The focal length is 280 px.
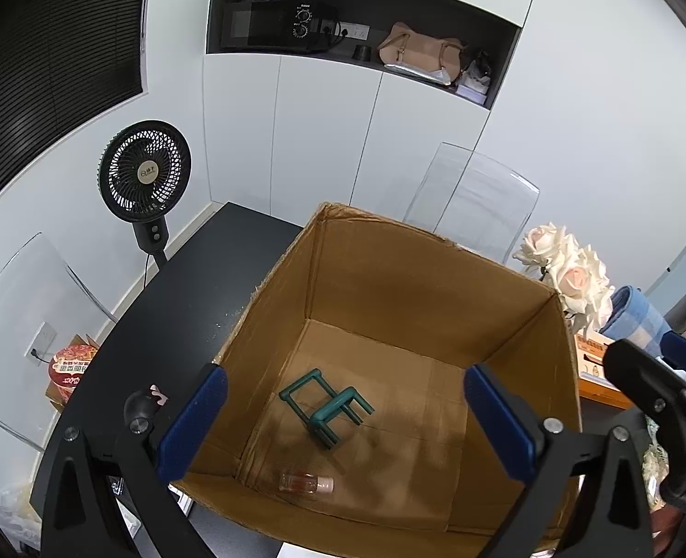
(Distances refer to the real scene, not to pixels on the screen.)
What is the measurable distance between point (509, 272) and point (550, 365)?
10.9cm

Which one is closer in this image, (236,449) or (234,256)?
(236,449)

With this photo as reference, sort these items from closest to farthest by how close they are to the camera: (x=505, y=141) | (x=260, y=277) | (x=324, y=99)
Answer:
(x=260, y=277), (x=505, y=141), (x=324, y=99)

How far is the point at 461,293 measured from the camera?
298mm

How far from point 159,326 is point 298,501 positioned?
32.2cm

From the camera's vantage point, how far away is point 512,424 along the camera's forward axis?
0.07 m

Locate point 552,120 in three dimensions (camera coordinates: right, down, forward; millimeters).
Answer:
(772, -591, 706)

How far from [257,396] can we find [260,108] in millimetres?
1192

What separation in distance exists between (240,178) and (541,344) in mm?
1464

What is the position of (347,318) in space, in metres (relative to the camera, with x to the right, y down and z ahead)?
(0.006, 0.055, 0.392)

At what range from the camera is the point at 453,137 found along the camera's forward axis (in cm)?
92.0

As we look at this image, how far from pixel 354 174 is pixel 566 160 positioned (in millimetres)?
917

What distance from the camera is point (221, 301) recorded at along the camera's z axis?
0.42 metres

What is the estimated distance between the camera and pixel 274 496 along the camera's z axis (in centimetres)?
24.6

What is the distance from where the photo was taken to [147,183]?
1.539 ft

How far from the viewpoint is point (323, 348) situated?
390mm

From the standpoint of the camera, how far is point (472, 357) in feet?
1.22

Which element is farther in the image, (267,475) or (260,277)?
(260,277)

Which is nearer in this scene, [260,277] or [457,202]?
[260,277]

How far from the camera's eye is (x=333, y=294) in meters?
0.36

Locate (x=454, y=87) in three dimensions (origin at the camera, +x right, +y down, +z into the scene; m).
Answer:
(0.441, -0.759, 0.872)

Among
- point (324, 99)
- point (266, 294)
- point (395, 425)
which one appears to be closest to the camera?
point (266, 294)

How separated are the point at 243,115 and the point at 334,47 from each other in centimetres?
57.2
